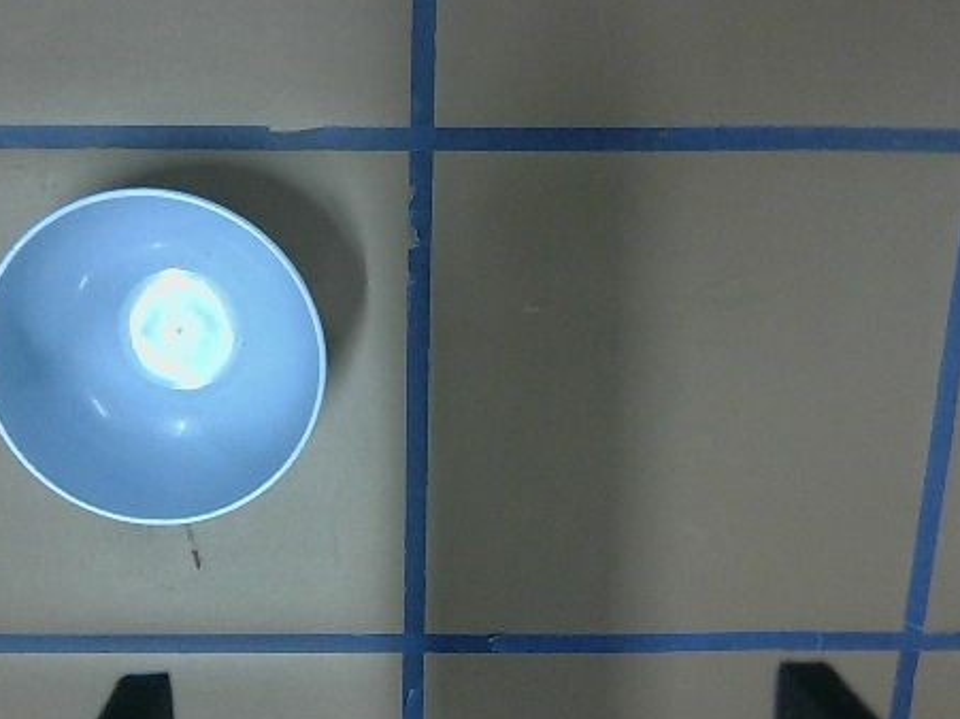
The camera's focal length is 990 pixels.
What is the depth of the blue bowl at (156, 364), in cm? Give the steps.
Actual size ≈ 13.4 cm
Edge pixels: (151, 190), (151, 522)
Size in pixels = 522 − 190 = 332 px
Depth = focal length × actual size ÷ size in pixels = 990 × 13.4 ÷ 332 = 40.0 cm
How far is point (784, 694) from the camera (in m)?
0.141
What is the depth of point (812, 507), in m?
0.459
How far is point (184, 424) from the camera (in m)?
0.434
